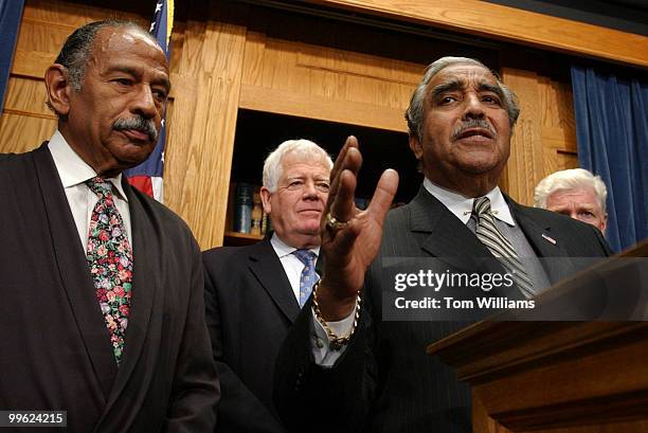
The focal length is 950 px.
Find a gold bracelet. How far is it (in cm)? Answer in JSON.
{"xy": [329, 332], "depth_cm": 128.0}
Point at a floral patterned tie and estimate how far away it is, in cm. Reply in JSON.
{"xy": [109, 263], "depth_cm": 150.1}
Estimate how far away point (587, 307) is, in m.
0.940
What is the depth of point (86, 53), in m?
1.687
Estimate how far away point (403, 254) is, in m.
1.467
